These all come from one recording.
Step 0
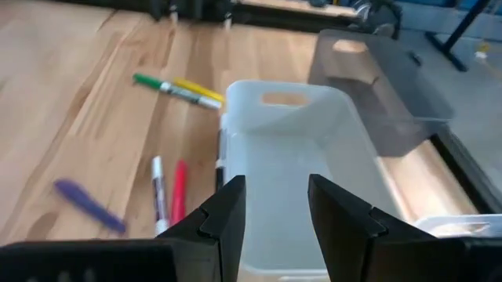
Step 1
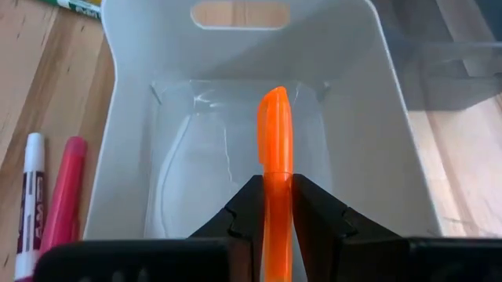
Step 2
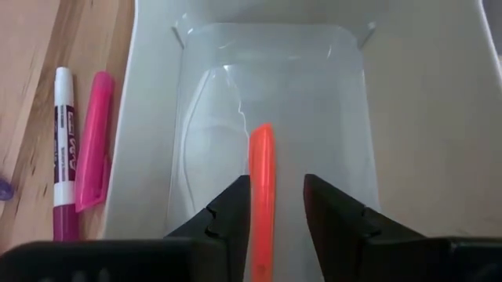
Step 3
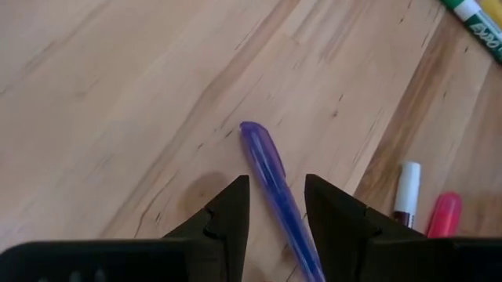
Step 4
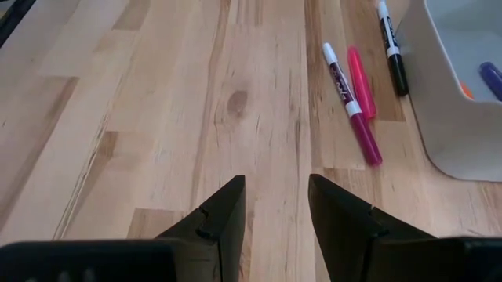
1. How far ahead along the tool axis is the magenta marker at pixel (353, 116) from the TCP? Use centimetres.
About 11.8 cm.
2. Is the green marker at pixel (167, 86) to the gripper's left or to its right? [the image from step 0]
Left.
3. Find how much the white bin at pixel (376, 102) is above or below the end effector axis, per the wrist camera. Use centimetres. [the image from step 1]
2.7 cm up.
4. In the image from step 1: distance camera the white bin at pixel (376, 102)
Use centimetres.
About 13.9 cm.
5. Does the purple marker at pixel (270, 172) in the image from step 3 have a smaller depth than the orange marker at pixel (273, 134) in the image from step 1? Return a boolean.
False
